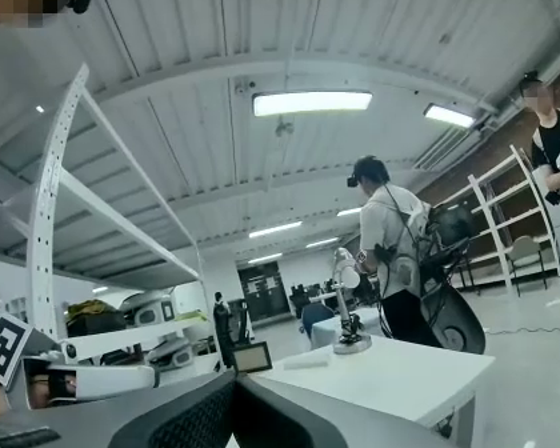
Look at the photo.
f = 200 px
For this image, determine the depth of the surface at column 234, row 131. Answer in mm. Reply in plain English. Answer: The depth of the surface at column 234, row 131 is 2286mm.
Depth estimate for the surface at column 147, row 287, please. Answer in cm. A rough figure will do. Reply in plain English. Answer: The surface at column 147, row 287 is at a depth of 155cm.
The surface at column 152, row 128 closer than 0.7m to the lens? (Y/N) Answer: N
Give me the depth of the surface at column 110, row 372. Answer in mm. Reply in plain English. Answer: The z-distance from the camera to the surface at column 110, row 372 is 104mm.
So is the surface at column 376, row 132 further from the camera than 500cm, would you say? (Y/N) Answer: N
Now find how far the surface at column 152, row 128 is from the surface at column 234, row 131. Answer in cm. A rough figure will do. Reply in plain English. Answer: The surface at column 234, row 131 and the surface at column 152, row 128 are 89cm apart.
